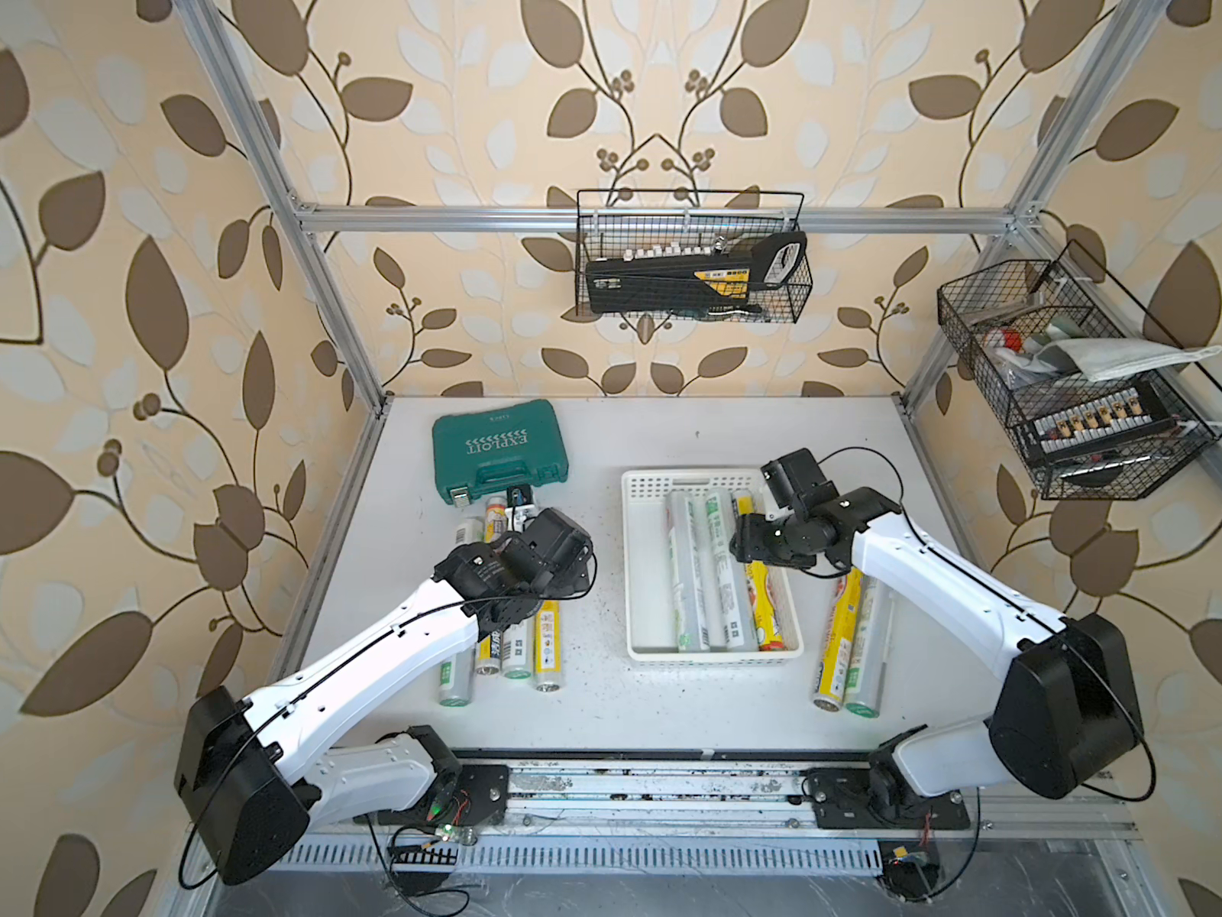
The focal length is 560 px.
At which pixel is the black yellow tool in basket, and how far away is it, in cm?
(726, 277), 82.9 cm
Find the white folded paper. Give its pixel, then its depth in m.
(1096, 359), 0.651 m
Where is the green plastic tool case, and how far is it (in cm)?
(465, 445), 108.4 cm
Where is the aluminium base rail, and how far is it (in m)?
(540, 797), 0.767 m
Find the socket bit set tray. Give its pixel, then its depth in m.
(1110, 416), 0.676 m
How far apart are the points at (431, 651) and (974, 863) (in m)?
0.737
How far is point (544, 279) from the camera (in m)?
1.030
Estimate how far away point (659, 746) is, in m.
0.799
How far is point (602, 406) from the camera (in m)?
1.233
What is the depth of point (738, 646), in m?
0.850
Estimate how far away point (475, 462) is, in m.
1.057
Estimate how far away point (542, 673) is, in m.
0.839
